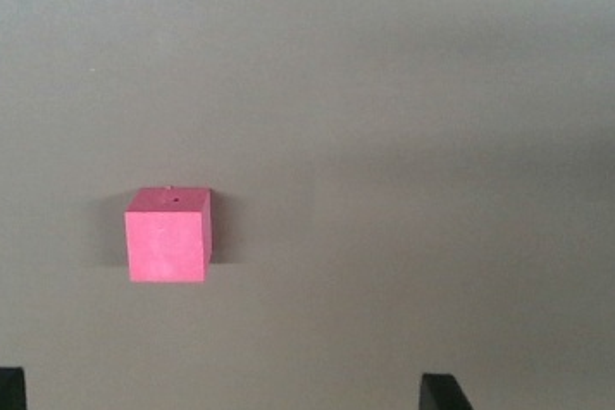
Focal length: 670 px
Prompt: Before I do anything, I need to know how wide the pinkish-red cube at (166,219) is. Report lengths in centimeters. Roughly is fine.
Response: 7 centimeters

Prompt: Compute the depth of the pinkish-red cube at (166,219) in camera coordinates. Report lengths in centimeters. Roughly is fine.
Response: 51 centimeters

